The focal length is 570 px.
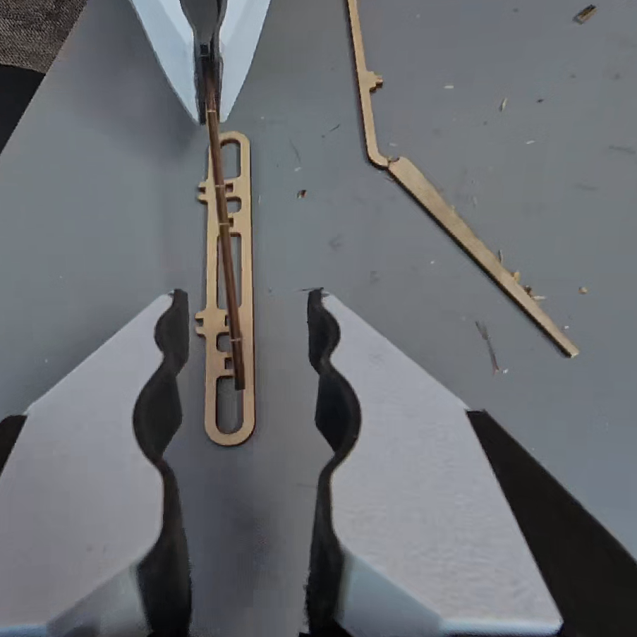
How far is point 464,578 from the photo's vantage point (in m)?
0.069

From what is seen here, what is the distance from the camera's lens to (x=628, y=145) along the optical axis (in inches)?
8.98

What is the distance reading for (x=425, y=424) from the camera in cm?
9.3

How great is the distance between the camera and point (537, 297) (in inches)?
8.01

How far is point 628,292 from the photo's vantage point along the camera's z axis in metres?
0.203

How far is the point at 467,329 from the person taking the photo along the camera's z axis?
0.199 meters

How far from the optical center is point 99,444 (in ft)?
0.275

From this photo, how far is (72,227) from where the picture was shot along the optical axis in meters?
0.222

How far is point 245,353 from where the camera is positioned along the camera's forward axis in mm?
195
